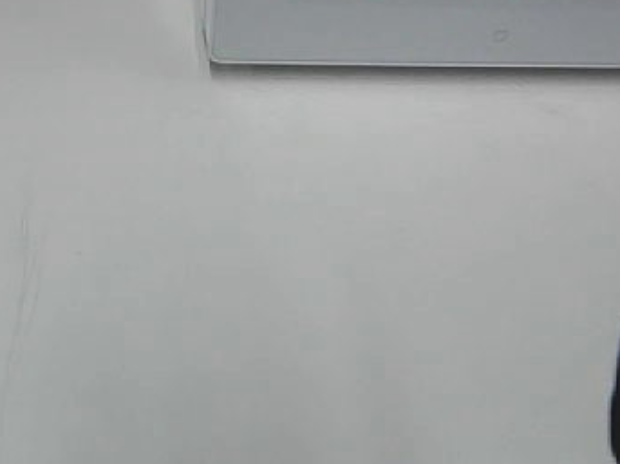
**Question:** The point at column 429, row 463 closer than the point at column 138, row 9? Write 1 for yes and 0 for no.
**Answer:** 1

**Question:** Tell me how far into the scene the point at column 149, row 35 sits, measured from the camera. In metres, please. Number only.
**Answer:** 0.554

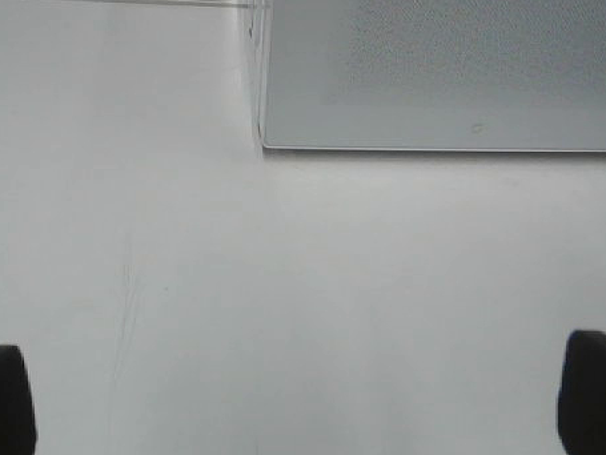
**Question:** The point at column 196, row 339 closer than the point at column 600, row 417? Write 1 for yes and 0 for no.
**Answer:** 0

**Question:** Tell me how far into the scene the point at column 237, row 439 sits, measured from the camera. In metres, please. Number only.
**Answer:** 0.381

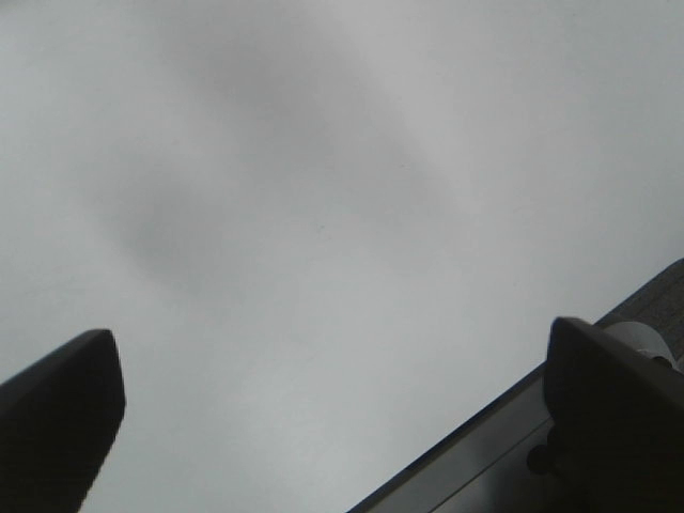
**Question:** Tell me how far into the scene the point at column 529, row 105 sits, measured from the camera. In metres, please. Number only.
**Answer:** 0.305

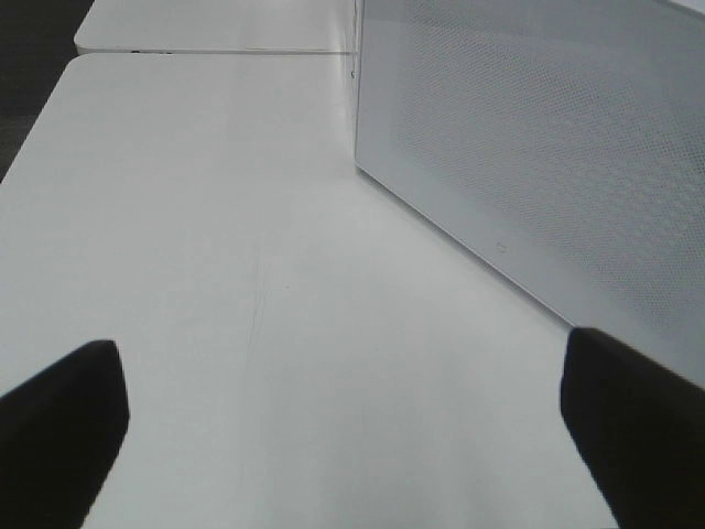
**Question:** Tell me how far into the scene the point at column 517, row 217 sits, measured from the camera. In metres, please. Number only.
**Answer:** 0.389

